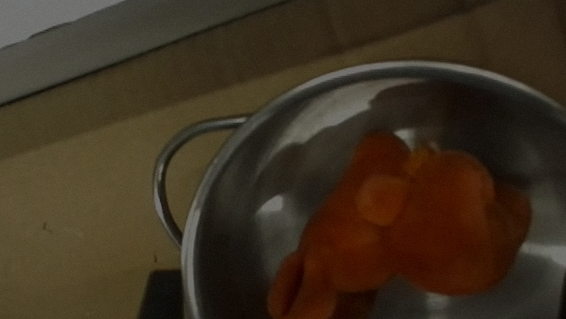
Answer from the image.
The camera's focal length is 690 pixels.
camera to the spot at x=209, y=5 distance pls 19.9 cm
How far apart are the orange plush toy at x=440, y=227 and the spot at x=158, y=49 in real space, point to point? 11.7 cm
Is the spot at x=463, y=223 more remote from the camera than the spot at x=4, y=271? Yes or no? no
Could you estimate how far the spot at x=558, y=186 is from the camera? 19.4 cm
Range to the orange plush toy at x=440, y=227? 18.4 cm
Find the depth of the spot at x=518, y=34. 20.7 cm
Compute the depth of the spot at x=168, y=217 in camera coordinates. 25.1 cm
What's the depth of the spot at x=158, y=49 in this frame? 24.2 cm
